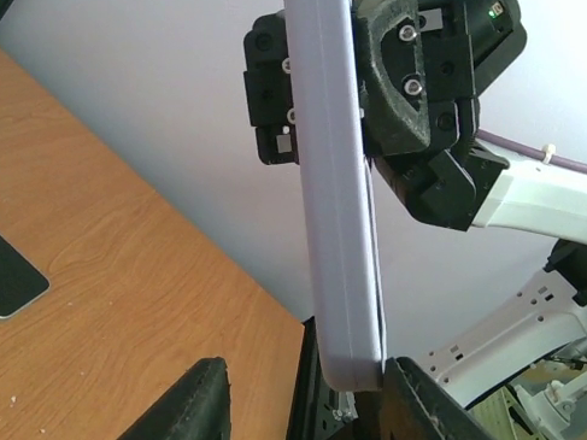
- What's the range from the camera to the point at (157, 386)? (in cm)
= 46.3
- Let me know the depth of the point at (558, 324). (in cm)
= 43.6
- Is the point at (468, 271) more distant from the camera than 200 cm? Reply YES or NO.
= NO
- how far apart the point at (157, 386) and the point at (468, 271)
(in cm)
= 53.8
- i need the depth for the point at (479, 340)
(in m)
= 0.481
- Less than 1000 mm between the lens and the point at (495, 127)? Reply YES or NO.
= YES
